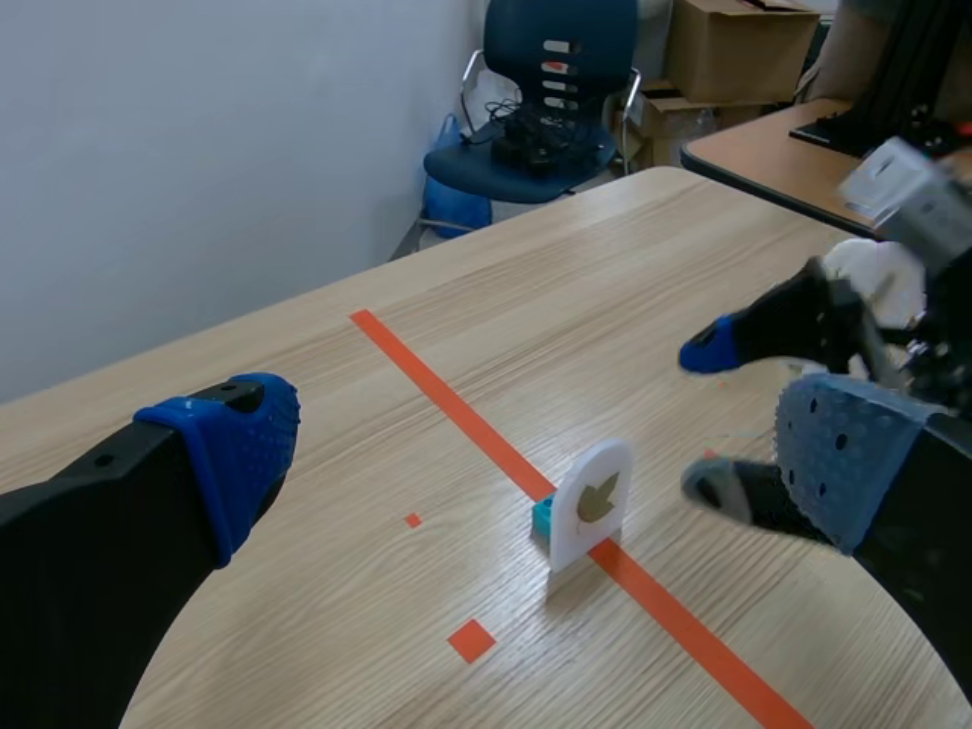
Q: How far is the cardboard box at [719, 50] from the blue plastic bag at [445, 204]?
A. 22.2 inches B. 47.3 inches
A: B
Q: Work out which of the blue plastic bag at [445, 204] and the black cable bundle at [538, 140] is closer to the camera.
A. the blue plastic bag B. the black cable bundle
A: B
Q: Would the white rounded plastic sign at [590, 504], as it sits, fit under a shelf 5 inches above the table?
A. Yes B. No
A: A
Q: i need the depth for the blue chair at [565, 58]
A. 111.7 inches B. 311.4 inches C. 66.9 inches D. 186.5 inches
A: C
